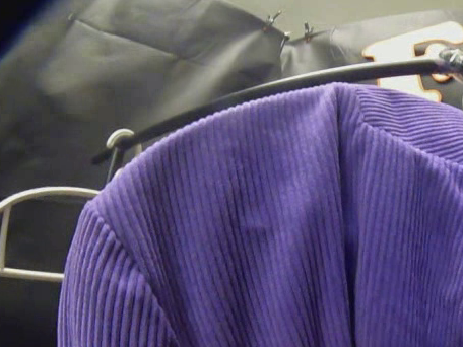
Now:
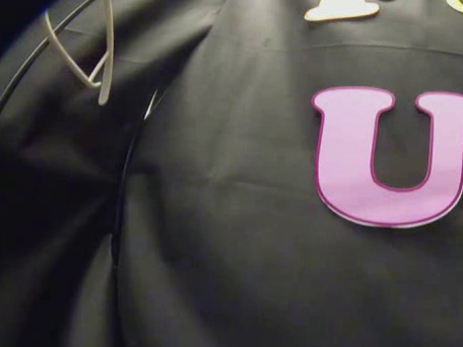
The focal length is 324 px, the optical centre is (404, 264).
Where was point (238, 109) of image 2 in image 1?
hidden
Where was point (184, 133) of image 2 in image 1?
hidden
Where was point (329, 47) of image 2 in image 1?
hidden
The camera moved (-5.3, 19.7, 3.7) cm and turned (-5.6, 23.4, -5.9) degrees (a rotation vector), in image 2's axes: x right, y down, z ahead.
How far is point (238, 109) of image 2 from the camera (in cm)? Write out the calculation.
Match in image 1: hidden, so can't triangulate
Estimated depth ~ 45.0 cm
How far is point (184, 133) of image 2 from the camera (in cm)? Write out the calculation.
Match in image 1: hidden, so can't triangulate
Estimated depth ~ 41.8 cm
